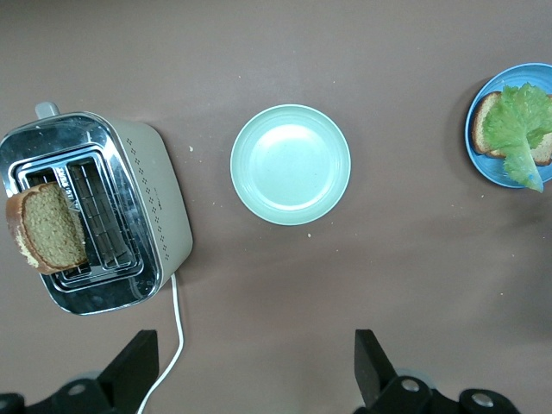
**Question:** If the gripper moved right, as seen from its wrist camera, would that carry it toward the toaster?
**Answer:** No

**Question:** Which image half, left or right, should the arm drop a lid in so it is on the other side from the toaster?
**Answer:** Right

